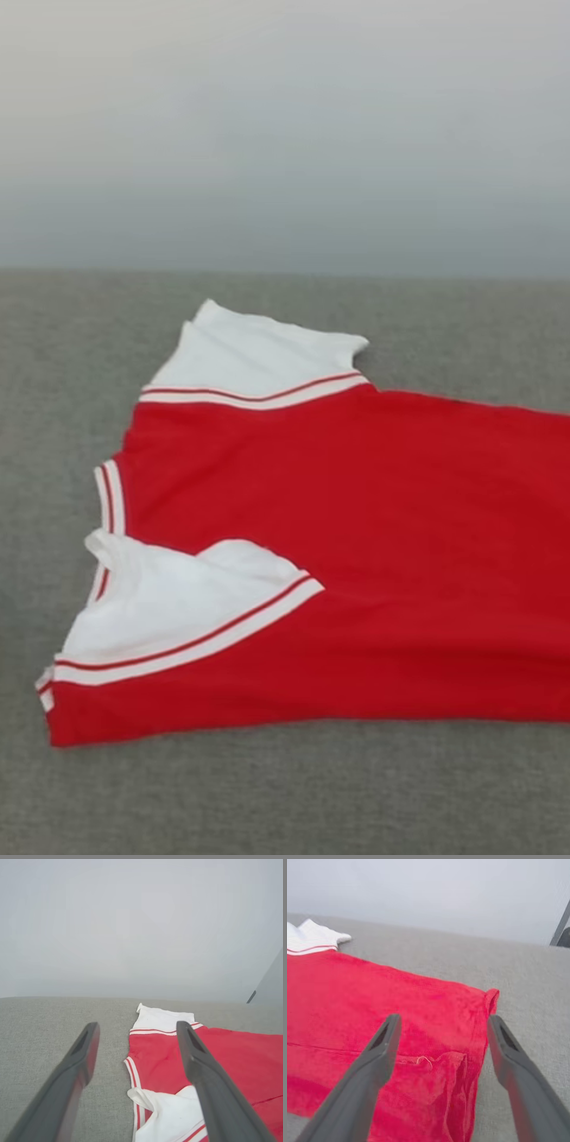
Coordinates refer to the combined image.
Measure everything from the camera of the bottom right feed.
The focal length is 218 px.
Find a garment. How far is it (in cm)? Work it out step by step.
Position in the image: (335, 1014)
Opposite edges: (305, 1116), (352, 956)
Size in pixels = √((352 − 305)² + (1116 − 956)²) = 167 px
Real size ≈ 22.4 cm
Distance from the camera = focal length × real size / size in pixels = 218 × 22.4 / 167 = 29.2 cm
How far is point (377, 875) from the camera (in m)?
0.602
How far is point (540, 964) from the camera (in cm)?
36.3
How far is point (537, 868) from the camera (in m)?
0.485
